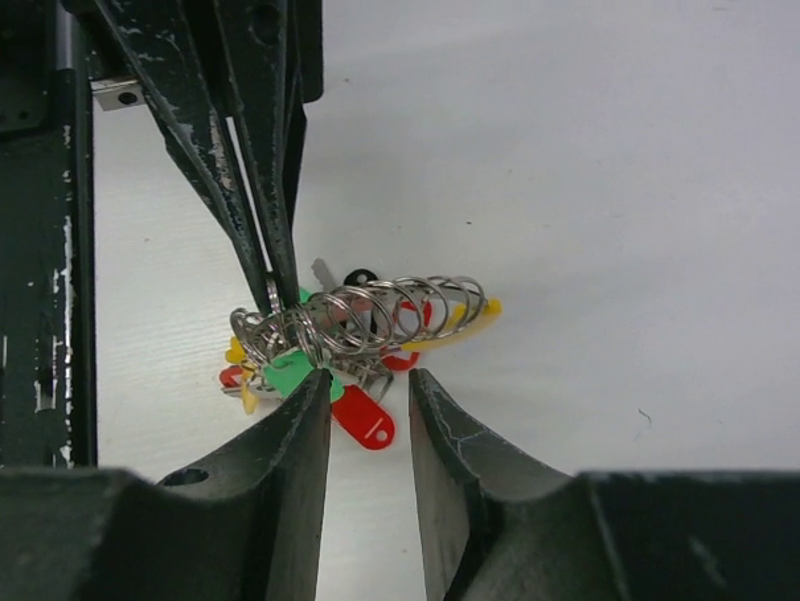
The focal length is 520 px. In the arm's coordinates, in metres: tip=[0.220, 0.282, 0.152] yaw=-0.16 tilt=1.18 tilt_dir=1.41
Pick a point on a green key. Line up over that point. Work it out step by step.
Green key: at (290, 369)
Spot straight below the gripper: (374, 422)
Error right in the picture ≈ -0.028 m
Error up in the picture ≈ 0.009 m
Picture right, in the arm's axes = (cos(yaw), sin(yaw)) = (cos(-0.16), sin(-0.16)) = (0.987, -0.159)
Picture up, in the arm's axes = (-sin(yaw), cos(yaw)) = (0.159, 0.987)
Move = error right · picture right + error up · picture up = -0.028 · (0.987, -0.159) + 0.009 · (0.159, 0.987) = (-0.026, 0.013) m
New position = tip + move = (0.220, 0.282) + (-0.026, 0.013) = (0.194, 0.295) m
Length of the move = √((-0.026)² + 0.013²) = 0.029 m
Lined up before the move (within 0.02 m)? 0.029 ≥ 0.02, so no
